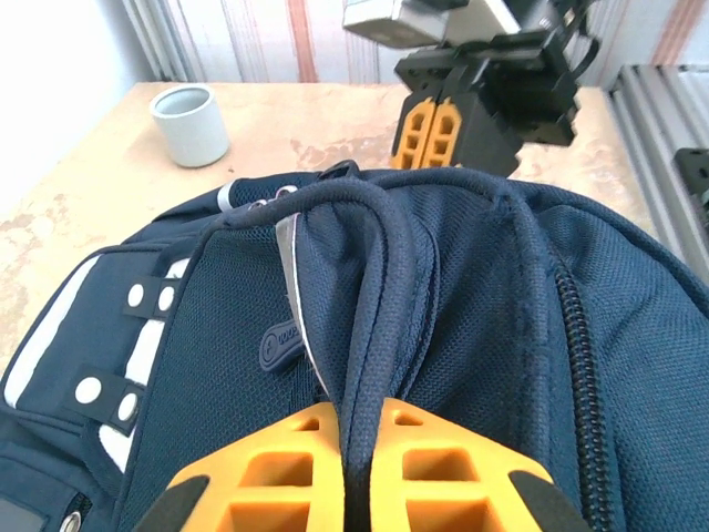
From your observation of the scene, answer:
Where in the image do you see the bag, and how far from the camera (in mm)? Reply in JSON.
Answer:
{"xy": [499, 334], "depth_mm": 100}

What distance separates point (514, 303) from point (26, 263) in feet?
1.678

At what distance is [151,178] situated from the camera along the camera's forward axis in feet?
1.725

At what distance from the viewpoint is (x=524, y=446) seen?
0.277 ft

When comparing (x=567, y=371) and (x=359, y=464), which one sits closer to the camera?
(x=359, y=464)

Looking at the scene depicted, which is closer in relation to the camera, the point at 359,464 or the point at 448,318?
the point at 359,464

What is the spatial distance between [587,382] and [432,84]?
201 mm

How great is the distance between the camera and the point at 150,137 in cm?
58.9

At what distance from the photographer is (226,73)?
747mm

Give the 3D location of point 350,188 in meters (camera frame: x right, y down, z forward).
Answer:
(0.000, -0.018, 0.106)

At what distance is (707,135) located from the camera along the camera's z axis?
1.624 ft

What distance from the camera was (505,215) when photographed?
0.109m

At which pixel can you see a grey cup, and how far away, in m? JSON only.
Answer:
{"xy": [192, 124], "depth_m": 0.485}

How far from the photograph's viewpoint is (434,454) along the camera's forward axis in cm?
7.1

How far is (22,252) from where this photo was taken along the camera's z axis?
1.502 feet

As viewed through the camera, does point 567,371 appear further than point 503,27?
No

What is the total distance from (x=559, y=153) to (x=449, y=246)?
451 millimetres

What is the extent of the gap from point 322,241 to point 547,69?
17.5 cm

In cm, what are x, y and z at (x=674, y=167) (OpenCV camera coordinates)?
(35.2, -10.3, 46.3)
